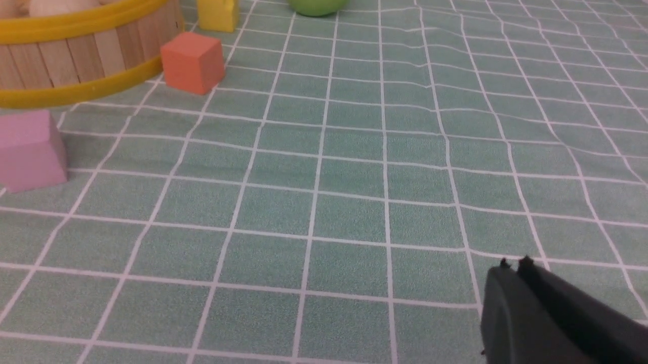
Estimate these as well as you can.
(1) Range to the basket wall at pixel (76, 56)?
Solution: It's 341 mm away.
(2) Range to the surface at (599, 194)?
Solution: It's 327 mm away.
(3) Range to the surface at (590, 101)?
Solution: It's 419 mm away.
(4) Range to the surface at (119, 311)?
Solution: It's 244 mm away.
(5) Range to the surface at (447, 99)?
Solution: It's 408 mm away.
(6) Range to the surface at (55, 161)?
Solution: It's 295 mm away.
